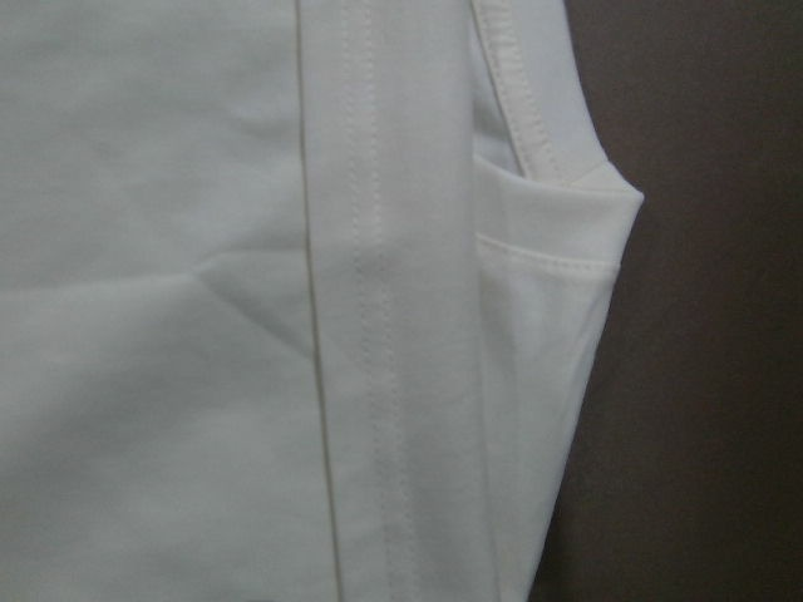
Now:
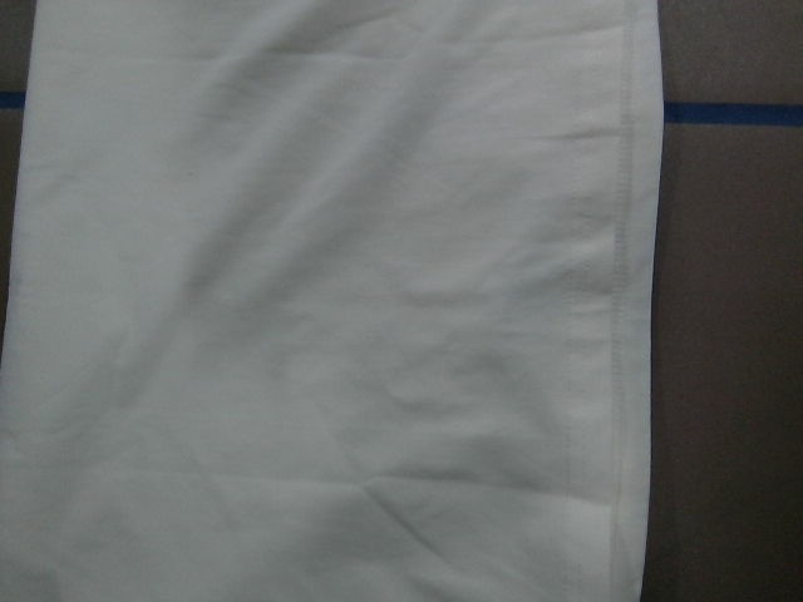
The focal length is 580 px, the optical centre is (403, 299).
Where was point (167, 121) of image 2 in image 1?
out of view
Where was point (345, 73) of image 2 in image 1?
out of view
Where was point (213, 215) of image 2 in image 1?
out of view
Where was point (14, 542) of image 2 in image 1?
out of view
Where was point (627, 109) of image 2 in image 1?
out of view
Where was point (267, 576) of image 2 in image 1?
[21, 468]
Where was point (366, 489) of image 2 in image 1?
[203, 279]
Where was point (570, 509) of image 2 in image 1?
[541, 266]
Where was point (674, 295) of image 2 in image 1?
out of view
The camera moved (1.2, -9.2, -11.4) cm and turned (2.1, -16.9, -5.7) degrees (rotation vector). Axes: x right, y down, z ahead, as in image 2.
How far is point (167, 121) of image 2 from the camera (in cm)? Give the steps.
Match in image 1: out of view, so can't triangulate
Depth by eye ≈ 30.9 cm
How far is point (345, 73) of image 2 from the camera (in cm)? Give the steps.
Match in image 1: out of view, so can't triangulate
Depth by eye ≈ 29.6 cm
